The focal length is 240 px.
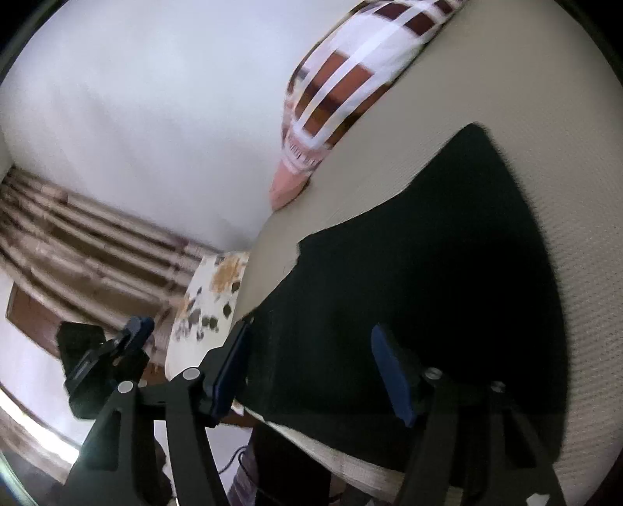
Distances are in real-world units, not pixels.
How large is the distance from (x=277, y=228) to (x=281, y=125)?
31.5cm

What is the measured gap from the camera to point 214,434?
1.09 m

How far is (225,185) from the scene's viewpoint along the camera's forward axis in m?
0.87

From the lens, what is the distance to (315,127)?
0.39 m

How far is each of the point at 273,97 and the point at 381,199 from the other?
51.9 cm

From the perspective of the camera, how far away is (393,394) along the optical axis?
79 millimetres

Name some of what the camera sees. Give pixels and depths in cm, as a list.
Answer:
- spotted cloth (210,295): 90.7 cm
- white wall (136,116): 56.1 cm
- black pants (428,253): 15.2 cm
- beige bed (389,155): 25.3 cm
- brown-and-white checked pillow (350,78): 30.5 cm

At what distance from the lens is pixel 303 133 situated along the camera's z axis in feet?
1.36

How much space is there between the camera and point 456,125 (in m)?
0.16

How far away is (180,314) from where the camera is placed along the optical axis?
3.051 ft

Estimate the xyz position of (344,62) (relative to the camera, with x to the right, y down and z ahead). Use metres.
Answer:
(0.058, -0.341, 0.296)

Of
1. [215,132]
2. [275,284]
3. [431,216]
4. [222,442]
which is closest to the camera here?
[431,216]

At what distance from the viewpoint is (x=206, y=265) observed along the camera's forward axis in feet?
3.46

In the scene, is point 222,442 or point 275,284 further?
point 222,442

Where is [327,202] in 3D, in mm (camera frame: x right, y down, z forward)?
(28, -101, 383)

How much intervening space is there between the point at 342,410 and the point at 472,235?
165 millimetres

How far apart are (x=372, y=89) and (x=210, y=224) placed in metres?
1.02

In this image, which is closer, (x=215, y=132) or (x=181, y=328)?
(x=215, y=132)
